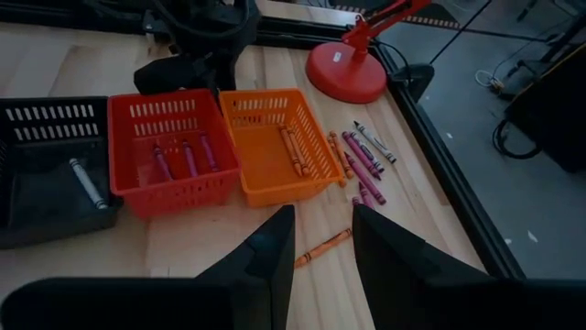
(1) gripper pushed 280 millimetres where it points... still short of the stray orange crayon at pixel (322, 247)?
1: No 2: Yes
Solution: 1
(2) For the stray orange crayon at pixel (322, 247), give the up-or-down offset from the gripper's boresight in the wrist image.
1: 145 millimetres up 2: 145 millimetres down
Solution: 2
